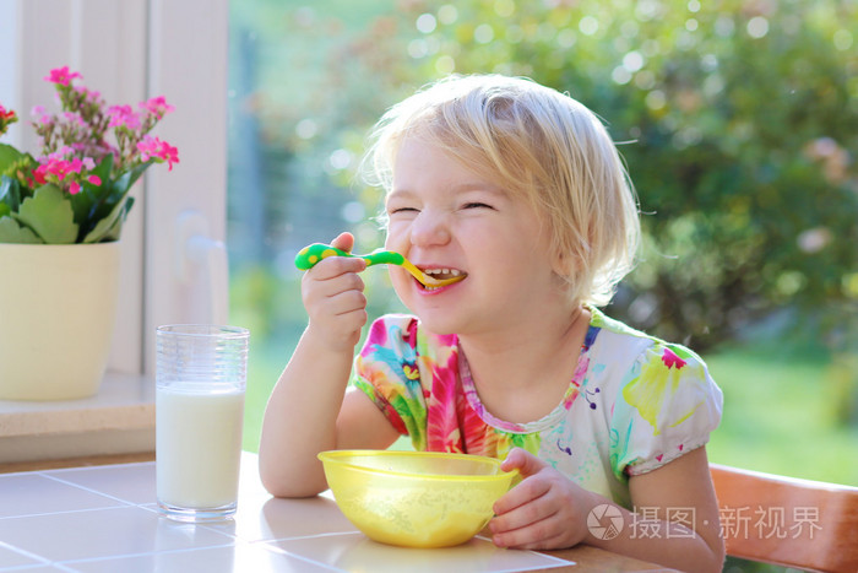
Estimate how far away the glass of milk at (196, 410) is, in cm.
131.4
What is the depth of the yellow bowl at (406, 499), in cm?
124.0
